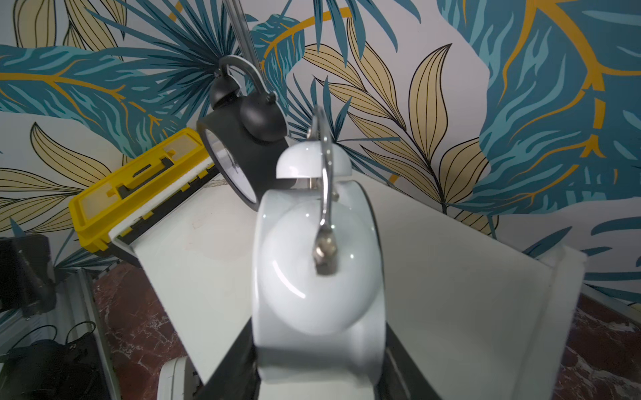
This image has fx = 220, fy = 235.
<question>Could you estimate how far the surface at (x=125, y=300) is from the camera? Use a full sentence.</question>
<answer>The surface at (x=125, y=300) sits 0.564 m from the camera.</answer>
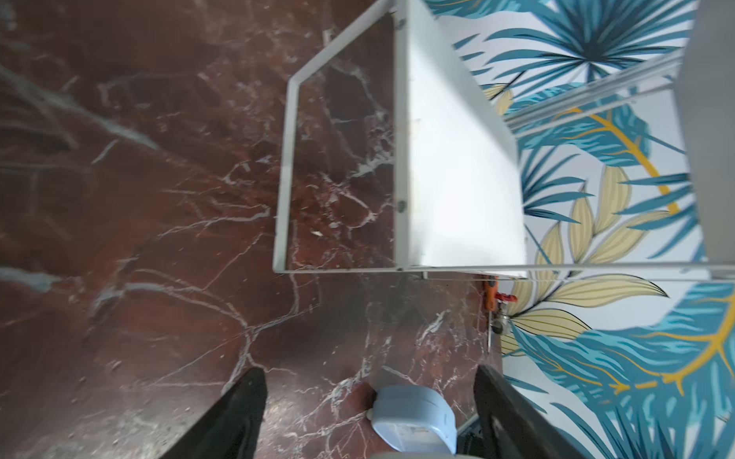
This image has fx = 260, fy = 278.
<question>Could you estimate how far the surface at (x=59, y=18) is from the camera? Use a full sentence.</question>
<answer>The surface at (x=59, y=18) sits 0.175 m from the camera.</answer>
